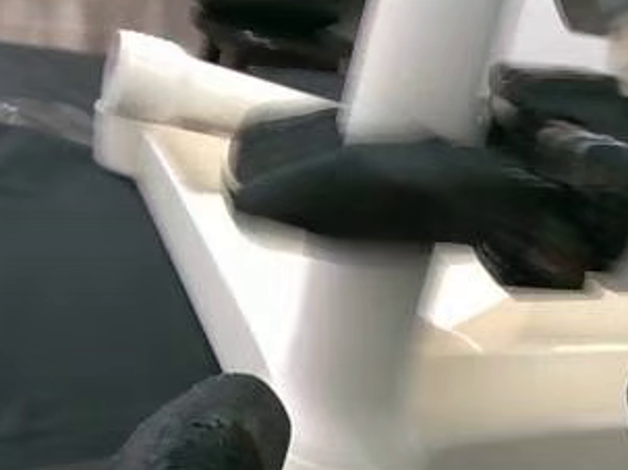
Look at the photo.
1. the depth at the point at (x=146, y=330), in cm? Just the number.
37.1
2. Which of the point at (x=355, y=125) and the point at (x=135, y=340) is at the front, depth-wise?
point at (x=355, y=125)
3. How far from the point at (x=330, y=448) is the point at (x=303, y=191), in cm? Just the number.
7.8
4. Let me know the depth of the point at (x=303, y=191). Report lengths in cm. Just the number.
20.0
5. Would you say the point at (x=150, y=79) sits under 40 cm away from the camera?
No
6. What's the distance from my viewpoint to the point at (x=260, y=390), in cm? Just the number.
9.8
